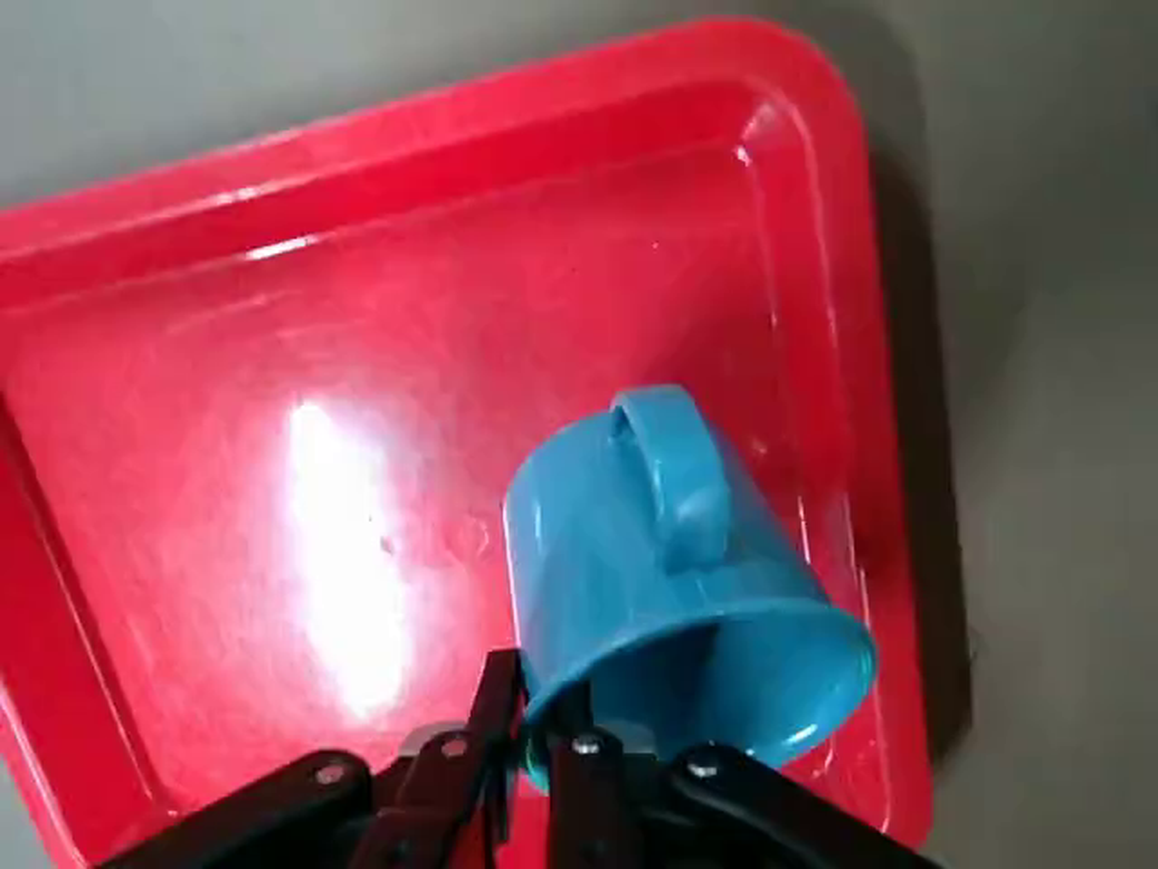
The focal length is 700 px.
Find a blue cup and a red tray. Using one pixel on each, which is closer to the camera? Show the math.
Blue cup: at (661, 587), depth ≈ 12.3 cm
Red tray: at (292, 352), depth ≈ 23.7 cm
Depths: 12.3 < 23.7
Closer: blue cup
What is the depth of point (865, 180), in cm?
17.3
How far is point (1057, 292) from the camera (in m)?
0.201
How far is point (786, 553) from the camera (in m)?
0.134
